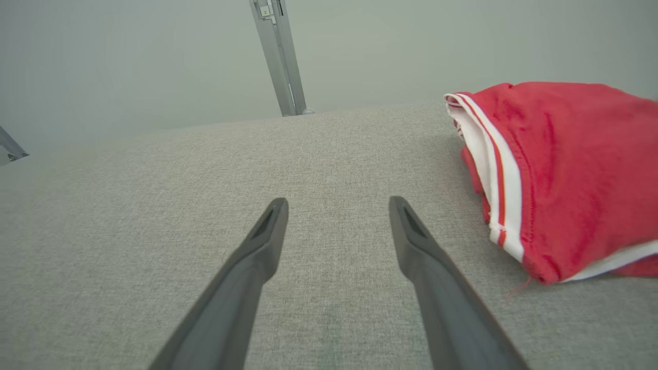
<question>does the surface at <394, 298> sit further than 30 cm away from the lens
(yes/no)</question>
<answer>no</answer>
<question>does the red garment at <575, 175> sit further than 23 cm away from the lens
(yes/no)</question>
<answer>no</answer>
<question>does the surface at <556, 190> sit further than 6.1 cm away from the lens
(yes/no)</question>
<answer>yes</answer>
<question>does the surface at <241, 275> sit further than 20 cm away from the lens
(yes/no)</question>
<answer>no</answer>
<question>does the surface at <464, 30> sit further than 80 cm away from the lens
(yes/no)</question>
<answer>no</answer>
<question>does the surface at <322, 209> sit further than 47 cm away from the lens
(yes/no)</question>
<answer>no</answer>
